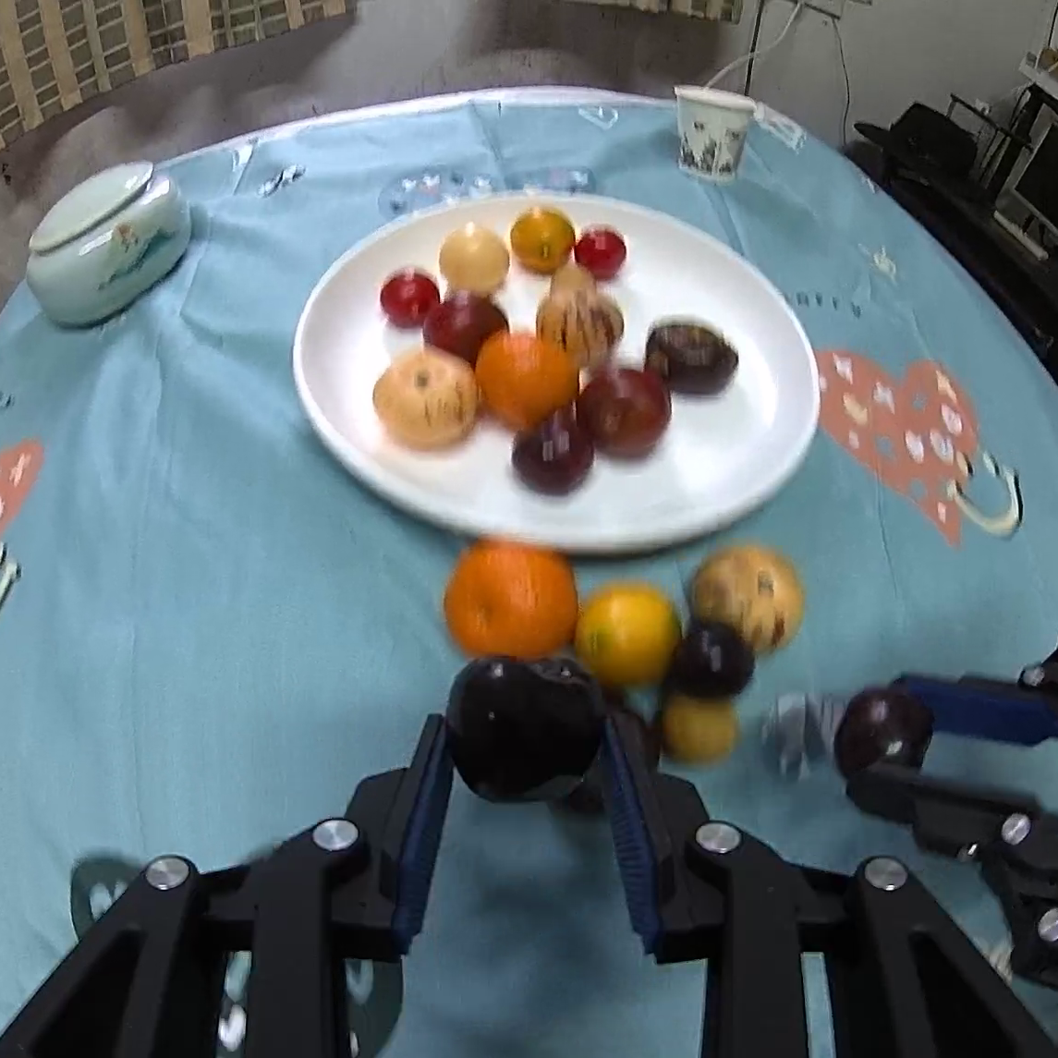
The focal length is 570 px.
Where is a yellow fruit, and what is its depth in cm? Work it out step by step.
Location: (628, 629)
Edges: (576, 634), (680, 634)
Size in pixels = 680 - 576 = 104 px
Real size ≈ 3.6 cm
Distance = focal length × real size / size in pixels = 570 × 3.6 / 104 = 19.7 cm
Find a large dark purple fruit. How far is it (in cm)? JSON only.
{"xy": [521, 722], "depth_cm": 10.4}
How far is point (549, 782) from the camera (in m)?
0.11
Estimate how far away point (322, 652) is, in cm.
20.5
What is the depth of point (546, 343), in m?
0.22
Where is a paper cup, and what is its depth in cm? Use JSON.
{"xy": [711, 116], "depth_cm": 32.5}
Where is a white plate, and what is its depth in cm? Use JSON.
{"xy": [732, 450], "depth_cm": 24.5}
